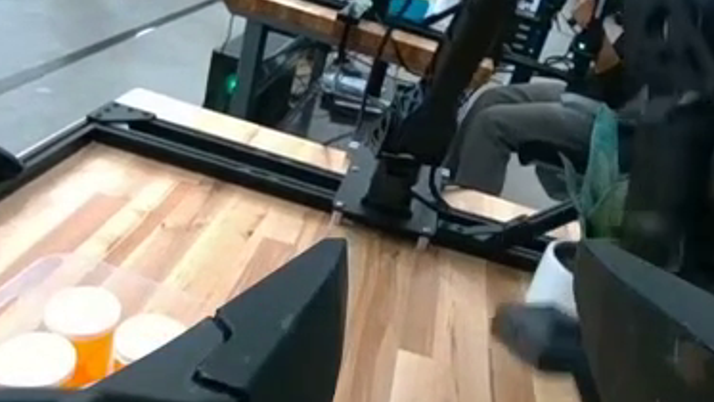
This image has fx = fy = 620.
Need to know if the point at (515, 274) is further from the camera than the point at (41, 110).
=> Nope
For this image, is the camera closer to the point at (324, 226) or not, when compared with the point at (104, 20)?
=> Yep
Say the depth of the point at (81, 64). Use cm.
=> 305.8
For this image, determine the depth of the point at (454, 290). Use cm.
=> 67.3
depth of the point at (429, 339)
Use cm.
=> 59.4
